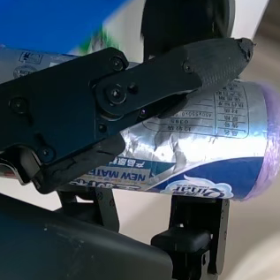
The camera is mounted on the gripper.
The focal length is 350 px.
Give the depth of the surface at (100, 8) relative to the camera.
13.0 inches
At what distance from the camera does the surface at (13, 41) appear?
11.5 inches
Can you tell how far the surface at (33, 14) is from the camera?
12.0 inches
From this vantage point, how far off is the surface at (50, 23)?
12.2 inches
